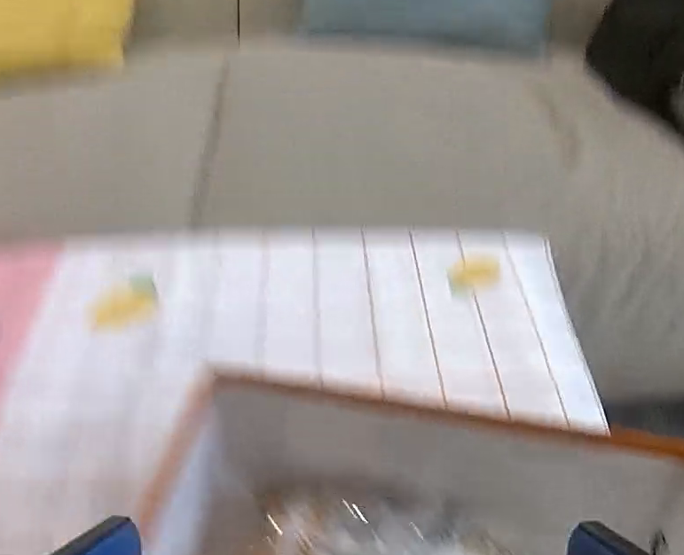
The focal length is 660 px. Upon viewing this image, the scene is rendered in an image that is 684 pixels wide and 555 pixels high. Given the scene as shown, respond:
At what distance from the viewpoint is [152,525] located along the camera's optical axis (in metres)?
0.306

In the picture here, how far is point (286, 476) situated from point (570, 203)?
1.648ft

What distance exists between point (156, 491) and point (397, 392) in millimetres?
245

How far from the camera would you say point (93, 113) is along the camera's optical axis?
2.968ft

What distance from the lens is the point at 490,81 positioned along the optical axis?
3.244 ft

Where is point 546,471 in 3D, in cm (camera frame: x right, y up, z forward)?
(12.2, -11.3, 37.0)

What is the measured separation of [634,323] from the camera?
77.9 cm

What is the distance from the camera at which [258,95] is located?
3.121 ft

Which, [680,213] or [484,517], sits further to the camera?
[680,213]

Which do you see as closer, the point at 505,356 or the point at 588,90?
the point at 505,356

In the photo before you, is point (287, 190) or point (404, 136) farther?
point (404, 136)

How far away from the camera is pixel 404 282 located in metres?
0.632

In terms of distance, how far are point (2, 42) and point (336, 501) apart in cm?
98.9

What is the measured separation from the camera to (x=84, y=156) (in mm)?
818

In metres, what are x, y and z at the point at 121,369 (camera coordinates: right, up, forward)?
(-0.185, -0.074, 0.536)

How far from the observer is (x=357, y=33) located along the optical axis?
3.662ft

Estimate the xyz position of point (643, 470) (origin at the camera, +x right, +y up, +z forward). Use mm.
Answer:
(180, -110, 355)

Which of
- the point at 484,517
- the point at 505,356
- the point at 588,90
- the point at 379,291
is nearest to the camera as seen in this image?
the point at 484,517

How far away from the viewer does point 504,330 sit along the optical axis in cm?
58.4

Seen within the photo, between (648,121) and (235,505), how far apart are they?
0.856m

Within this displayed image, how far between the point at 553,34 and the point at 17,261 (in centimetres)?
99.0

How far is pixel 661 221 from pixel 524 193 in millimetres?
184

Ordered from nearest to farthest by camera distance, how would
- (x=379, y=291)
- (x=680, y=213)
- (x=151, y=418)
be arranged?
(x=151, y=418), (x=379, y=291), (x=680, y=213)
